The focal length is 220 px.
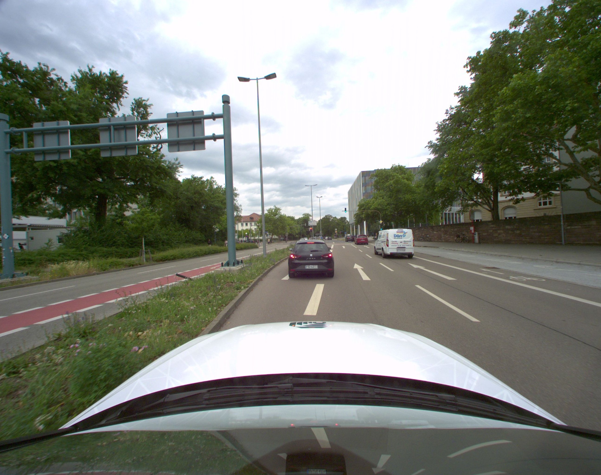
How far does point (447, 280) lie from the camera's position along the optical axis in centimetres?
766

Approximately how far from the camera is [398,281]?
7.63m

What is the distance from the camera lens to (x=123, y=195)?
69.3ft

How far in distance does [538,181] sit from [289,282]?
21.5m

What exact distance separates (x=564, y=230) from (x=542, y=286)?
50.5 feet

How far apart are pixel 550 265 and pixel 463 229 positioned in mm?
17571

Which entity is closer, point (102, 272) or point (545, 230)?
point (102, 272)

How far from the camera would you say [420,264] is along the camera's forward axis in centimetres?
1175

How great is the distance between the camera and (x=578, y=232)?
15.5 meters

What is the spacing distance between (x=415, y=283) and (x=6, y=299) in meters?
13.7

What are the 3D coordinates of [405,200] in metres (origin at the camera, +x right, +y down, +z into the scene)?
(18.92, -6.53, 42.18)

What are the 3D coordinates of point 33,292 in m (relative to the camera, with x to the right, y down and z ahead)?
(-10.55, 2.15, 8.75)

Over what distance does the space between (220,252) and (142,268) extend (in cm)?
1285

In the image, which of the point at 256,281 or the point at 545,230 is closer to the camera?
the point at 256,281

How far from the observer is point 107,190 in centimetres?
2124

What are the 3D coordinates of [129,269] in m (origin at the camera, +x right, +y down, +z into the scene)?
(-12.09, 2.25, 15.51)

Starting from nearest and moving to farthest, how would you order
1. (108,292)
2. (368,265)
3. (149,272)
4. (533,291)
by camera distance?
(533,291), (108,292), (368,265), (149,272)

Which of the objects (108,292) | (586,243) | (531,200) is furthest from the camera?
(531,200)

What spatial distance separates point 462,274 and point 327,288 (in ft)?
18.7

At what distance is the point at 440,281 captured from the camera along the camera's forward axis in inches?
294

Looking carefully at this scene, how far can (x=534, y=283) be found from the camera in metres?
6.89

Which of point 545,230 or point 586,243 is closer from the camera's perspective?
point 586,243

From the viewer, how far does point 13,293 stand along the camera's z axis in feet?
28.9
